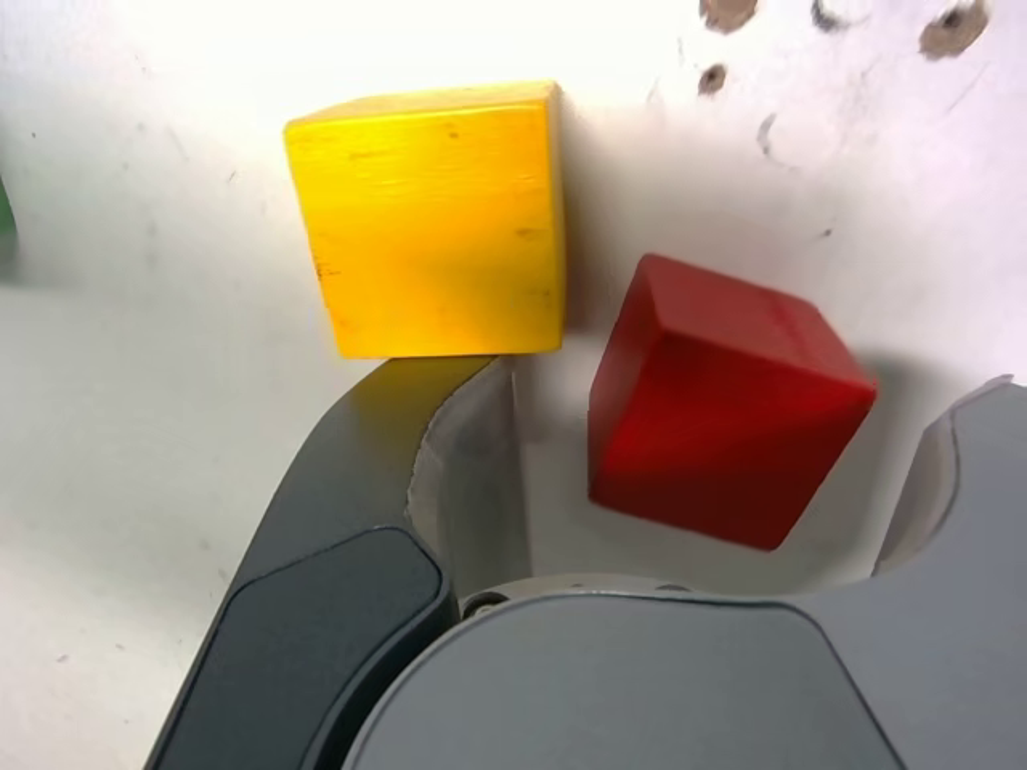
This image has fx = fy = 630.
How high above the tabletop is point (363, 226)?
39 mm.
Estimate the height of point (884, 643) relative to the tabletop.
95 mm.
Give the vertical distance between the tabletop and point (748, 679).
100 mm.
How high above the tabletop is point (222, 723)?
104 mm.
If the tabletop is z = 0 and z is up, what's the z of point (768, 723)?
104 mm.
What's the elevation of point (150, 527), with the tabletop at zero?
0 mm.
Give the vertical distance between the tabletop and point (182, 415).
0 mm.
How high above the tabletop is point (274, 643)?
95 mm.
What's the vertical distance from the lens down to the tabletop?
135 mm.
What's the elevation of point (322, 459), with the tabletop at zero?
66 mm.
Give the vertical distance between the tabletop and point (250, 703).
102 mm.
